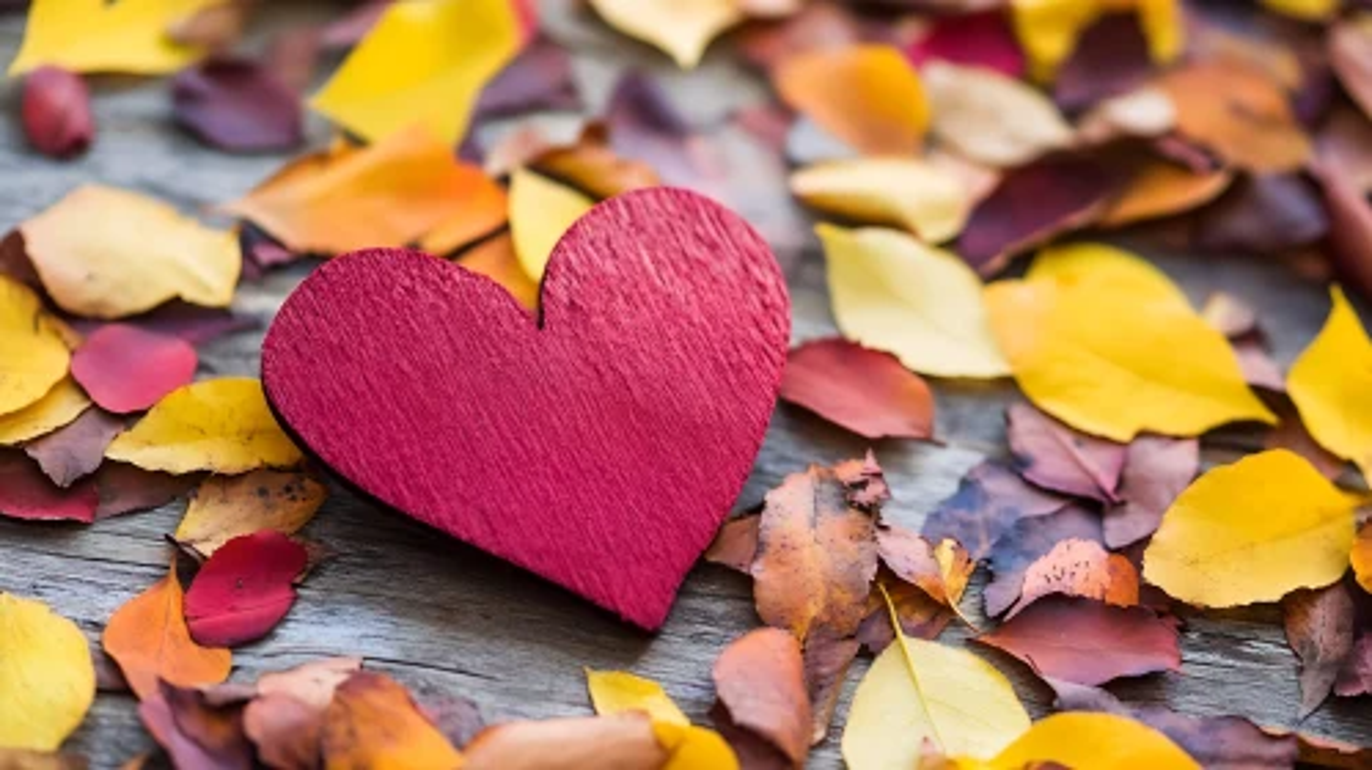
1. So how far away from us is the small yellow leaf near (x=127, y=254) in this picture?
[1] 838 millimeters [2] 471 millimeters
2
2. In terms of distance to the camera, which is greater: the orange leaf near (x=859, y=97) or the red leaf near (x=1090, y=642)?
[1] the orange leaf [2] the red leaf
1
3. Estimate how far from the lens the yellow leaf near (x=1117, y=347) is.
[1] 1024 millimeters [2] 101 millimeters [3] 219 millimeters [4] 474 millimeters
4
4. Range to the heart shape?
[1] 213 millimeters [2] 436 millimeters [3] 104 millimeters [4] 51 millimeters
2
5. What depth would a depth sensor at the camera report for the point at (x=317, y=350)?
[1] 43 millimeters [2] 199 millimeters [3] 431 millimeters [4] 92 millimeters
3
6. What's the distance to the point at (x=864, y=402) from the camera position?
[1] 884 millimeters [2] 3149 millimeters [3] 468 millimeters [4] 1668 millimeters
3
